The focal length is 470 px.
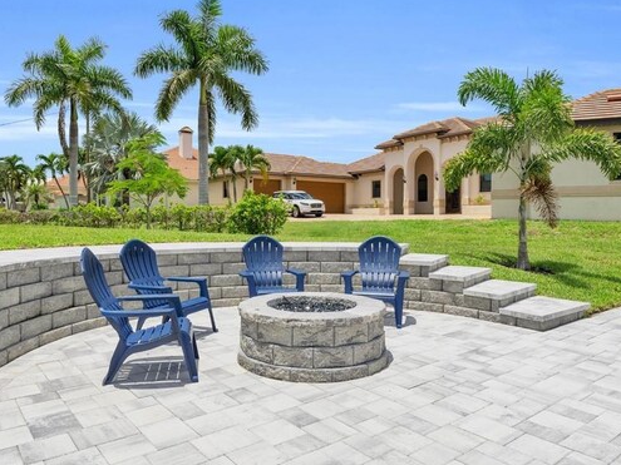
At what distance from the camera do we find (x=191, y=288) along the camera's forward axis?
7729mm

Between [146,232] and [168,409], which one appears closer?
[168,409]

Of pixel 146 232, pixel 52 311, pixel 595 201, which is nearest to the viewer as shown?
pixel 52 311

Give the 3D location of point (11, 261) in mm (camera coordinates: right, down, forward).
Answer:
(-3482, 335, 5398)

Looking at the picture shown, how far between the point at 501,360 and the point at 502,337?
104cm

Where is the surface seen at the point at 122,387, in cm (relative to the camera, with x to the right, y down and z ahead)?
(-175, 144, 436)

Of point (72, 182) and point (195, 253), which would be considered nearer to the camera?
point (195, 253)

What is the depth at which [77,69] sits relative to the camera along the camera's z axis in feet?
77.6

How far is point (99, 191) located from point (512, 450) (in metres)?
34.8

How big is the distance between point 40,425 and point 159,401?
909mm

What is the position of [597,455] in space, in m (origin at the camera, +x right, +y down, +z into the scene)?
(1.95, 1.52, 3.33)

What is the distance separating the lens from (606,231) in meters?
16.6

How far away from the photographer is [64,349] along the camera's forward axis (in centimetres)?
548

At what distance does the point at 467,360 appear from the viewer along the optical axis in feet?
17.7

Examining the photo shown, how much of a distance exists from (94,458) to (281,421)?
4.41 feet

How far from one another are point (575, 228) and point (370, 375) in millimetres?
15012

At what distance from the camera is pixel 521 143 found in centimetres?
1083

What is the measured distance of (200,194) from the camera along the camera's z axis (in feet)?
64.7

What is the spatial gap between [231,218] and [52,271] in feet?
32.1

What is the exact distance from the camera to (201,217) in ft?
55.7

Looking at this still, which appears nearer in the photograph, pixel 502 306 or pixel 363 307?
pixel 363 307

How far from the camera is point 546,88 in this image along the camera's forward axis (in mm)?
10422

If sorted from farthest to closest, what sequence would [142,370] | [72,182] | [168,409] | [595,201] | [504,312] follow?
[72,182] → [595,201] → [504,312] → [142,370] → [168,409]
